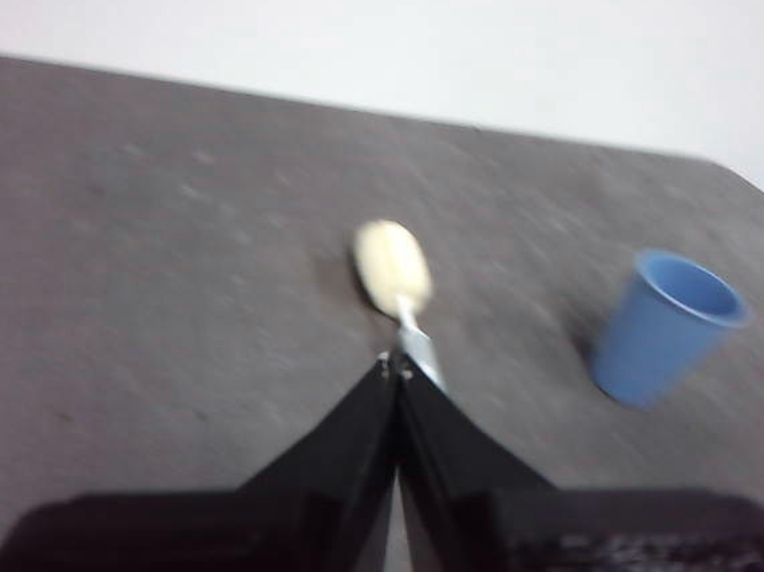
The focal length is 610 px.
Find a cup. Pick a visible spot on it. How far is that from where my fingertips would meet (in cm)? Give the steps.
Where the fingertips would meet: at (400, 397), depth: about 12.3 cm
Cup: at (675, 312), depth: about 43.5 cm
Forward = object depth - fingertip depth = 43.5 - 12.3 = 31.2 cm
Right of the fingertips: about 19.8 cm
Down from the fingertips: about 1.3 cm
Straight-line distance = sqrt(forward^2 + right^2 + down^2) = sqrt(31.2^2 + 19.8^2 + 1.3^2) = 37.0 cm
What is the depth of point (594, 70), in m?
0.923
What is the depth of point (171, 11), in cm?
70.2
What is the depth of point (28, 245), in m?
0.443
